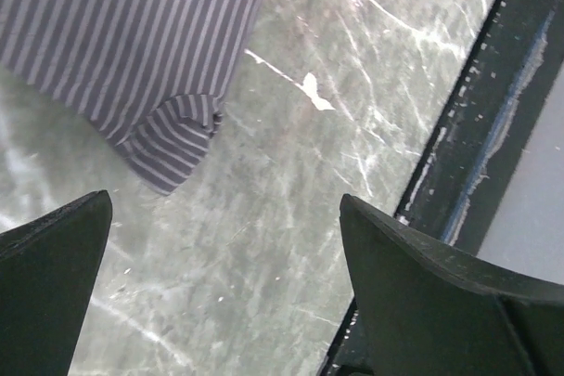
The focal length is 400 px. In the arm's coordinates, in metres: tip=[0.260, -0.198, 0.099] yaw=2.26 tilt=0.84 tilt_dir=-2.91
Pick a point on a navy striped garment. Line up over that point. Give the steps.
Navy striped garment: pixel (111, 13)
Spot straight below the gripper: (160, 164)
Error right in the image ≈ -0.024 m
Error up in the image ≈ 0.081 m
Image right, in the arm's axes = (cos(yaw), sin(yaw)) = (cos(2.26), sin(2.26)) = (-0.636, 0.772)
Image up, in the arm's axes = (-sin(yaw), cos(yaw)) = (-0.772, -0.636)
Move = error right * image right + error up * image up = -0.024 * (-0.636, 0.772) + 0.081 * (-0.772, -0.636) = (-0.047, -0.070) m
New position = tip + move = (0.260, -0.198) + (-0.047, -0.070) = (0.213, -0.268) m
Distance to move = sqrt((-0.047)^2 + (-0.070)^2) = 0.084 m
Lined up before the move (within 0.02 m)? 0.084 >= 0.02, so no
